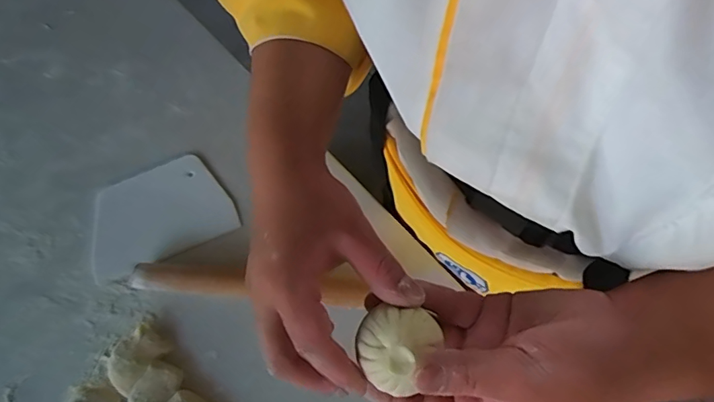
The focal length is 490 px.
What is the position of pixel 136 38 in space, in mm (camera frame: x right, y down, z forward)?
(-283, -208, 628)

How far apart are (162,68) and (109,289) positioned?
10.98 inches

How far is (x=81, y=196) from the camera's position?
529 mm

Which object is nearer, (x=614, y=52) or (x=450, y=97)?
(x=614, y=52)

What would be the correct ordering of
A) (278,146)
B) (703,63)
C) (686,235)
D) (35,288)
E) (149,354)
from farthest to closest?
(35,288)
(149,354)
(278,146)
(686,235)
(703,63)

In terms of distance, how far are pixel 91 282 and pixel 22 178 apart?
6.09 inches

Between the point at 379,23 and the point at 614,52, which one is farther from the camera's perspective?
the point at 379,23

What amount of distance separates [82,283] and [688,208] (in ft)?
1.672

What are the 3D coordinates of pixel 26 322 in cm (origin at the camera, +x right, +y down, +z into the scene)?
(-32.6, 12.0, 48.4)

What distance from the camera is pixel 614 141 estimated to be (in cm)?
21.3

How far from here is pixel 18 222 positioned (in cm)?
52.1

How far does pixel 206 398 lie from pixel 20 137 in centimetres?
37.3

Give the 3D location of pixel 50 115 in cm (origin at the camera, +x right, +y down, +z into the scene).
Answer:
(-35.8, -9.9, 57.2)

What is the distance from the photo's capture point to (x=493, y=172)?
0.238m

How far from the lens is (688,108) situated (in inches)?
6.89

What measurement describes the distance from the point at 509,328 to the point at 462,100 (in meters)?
0.132

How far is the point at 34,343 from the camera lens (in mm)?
473

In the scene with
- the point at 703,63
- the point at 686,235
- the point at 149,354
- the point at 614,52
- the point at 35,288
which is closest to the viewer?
the point at 703,63

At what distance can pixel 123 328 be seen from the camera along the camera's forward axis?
470 mm

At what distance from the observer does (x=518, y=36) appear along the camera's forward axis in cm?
19.9

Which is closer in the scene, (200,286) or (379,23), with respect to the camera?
(379,23)

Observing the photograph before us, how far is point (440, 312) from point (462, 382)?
53 millimetres

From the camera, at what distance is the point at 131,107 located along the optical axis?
1.884ft
